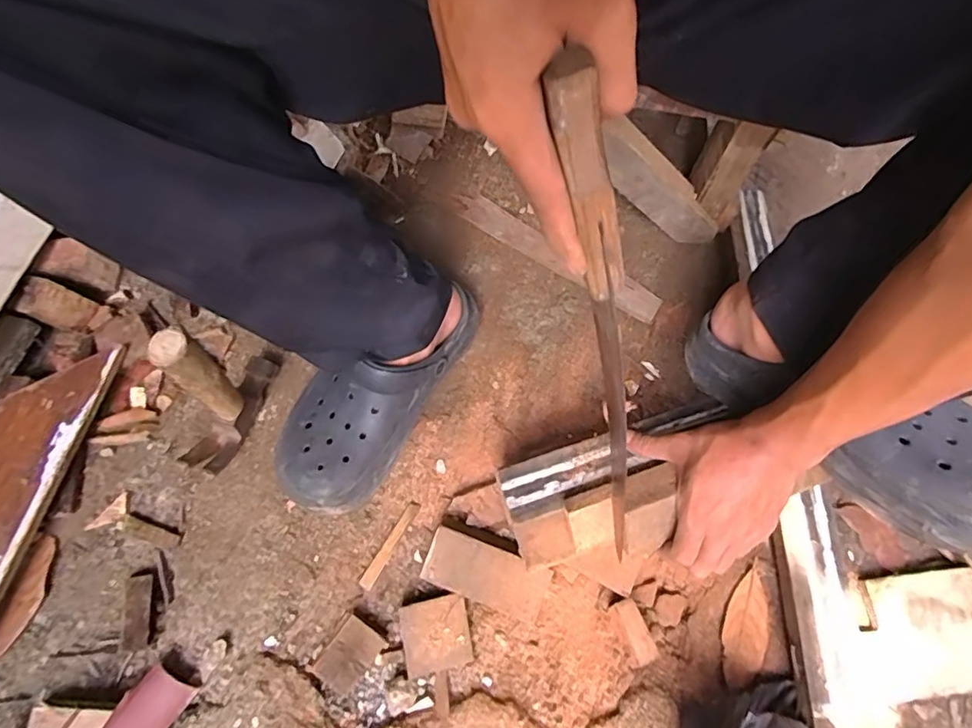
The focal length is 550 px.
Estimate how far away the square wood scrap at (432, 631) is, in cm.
51.1
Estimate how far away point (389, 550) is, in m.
0.545
